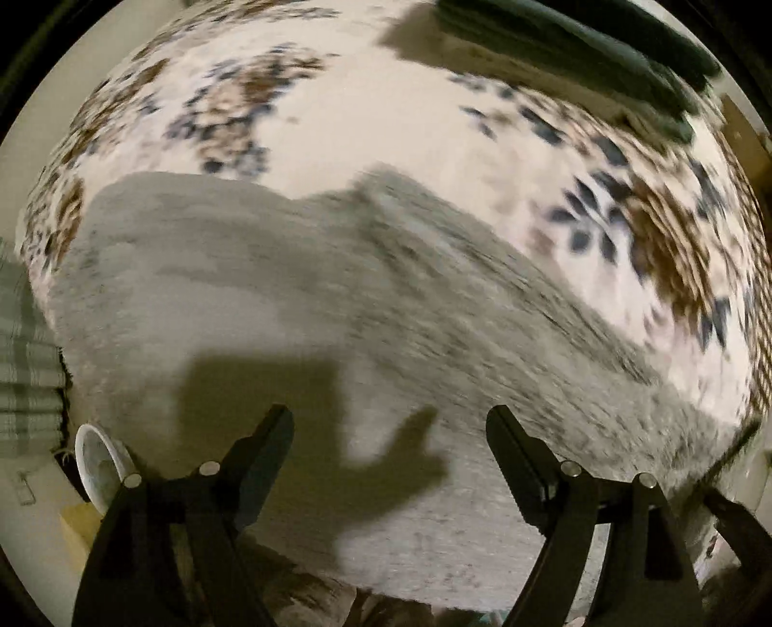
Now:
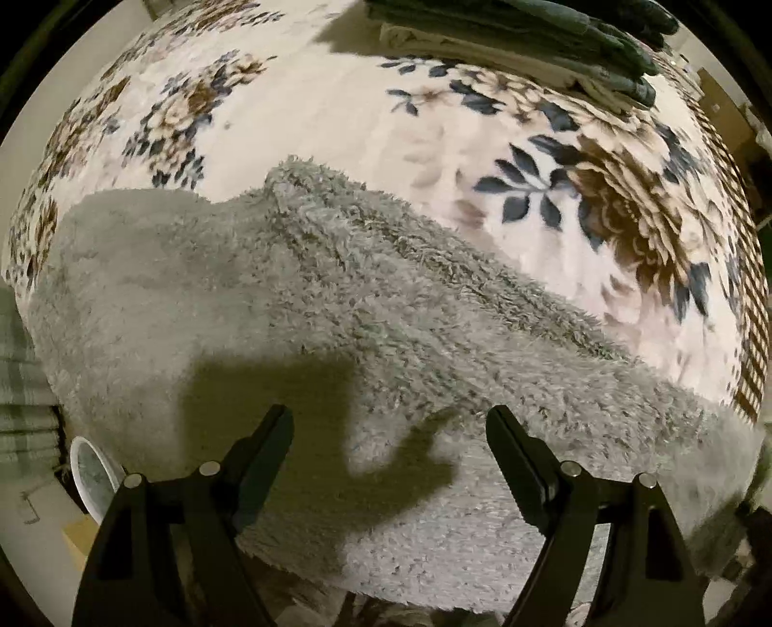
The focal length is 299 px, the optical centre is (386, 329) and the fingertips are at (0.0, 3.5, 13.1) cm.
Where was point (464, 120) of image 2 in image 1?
[534, 148]
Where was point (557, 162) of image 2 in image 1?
[613, 199]
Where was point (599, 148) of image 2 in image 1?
[646, 186]
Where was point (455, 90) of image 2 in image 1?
[524, 116]
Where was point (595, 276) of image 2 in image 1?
[639, 308]
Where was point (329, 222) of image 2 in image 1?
[426, 239]
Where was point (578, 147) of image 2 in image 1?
[629, 185]
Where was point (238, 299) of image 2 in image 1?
[313, 304]
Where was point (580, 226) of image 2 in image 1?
[630, 261]
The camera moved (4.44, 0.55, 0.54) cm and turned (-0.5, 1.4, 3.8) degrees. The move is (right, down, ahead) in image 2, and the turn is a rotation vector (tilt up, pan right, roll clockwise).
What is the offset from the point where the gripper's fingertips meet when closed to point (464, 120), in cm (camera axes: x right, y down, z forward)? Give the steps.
Same point in image 1: (534, 148)
Lens distortion: too large to triangulate
Estimated depth: about 18.1 cm
Right of the camera: about 5.9 cm
Down from the camera: about -15.9 cm
Offset = (right, down, depth) - fingertips = (5.9, -15.9, 18.1) - (0.0, 3.5, 13.1) = (5.9, -19.4, 5.0) cm
Is that point where the fingertips would close? no
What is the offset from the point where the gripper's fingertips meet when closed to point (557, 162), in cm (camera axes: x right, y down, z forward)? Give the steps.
Same point in image 1: (613, 199)
Lens distortion: too large to triangulate
Estimated depth: about 17.2 cm
Right of the camera: about 12.8 cm
Down from the camera: about -12.6 cm
Offset = (right, down, depth) - fingertips = (12.8, -12.6, 17.2) - (0.0, 3.5, 13.1) = (12.8, -16.1, 4.1) cm
Is that point where the fingertips would close? no
